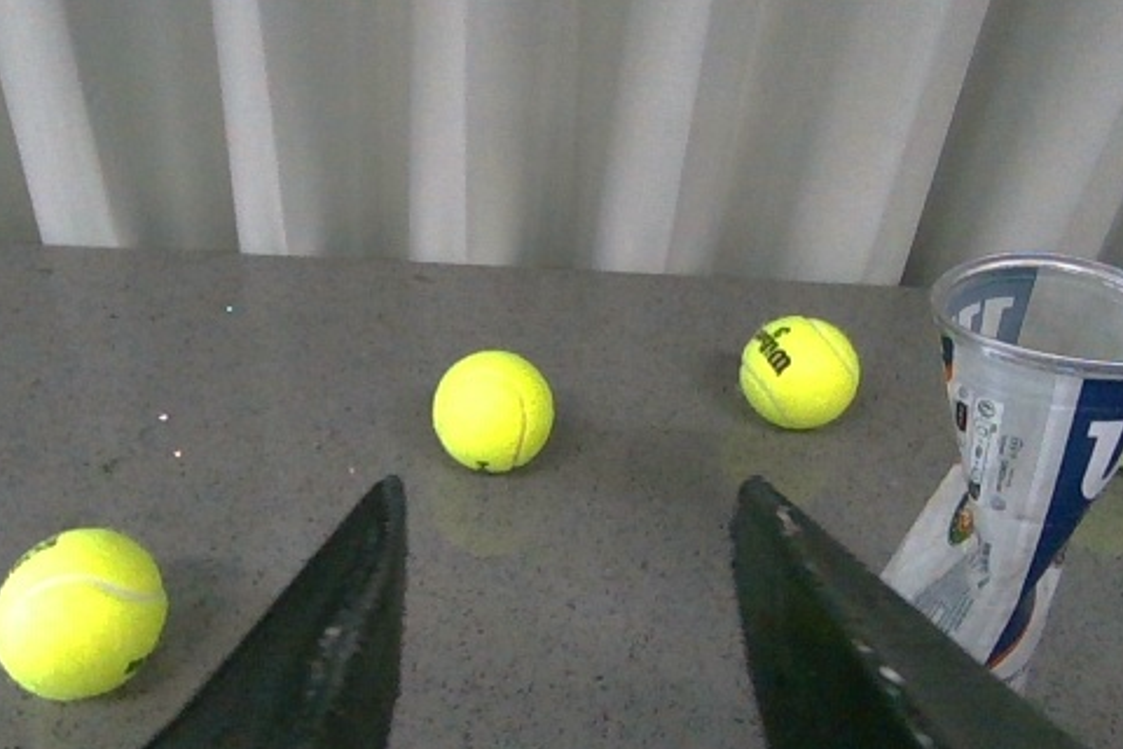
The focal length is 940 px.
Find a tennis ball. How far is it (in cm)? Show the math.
Pixel: (83, 605)
Edge pixels: (22, 557), (135, 670)
Span in the image = √((135 − 22)² + (670 − 557)²) = 160 px
True span ≈ 6.5 cm
Distance from the camera = focal length × true span / span in the image = 940 × 6.5 / 160 = 38.2 cm
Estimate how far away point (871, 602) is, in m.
0.077
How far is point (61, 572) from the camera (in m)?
0.371
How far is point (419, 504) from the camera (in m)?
0.505
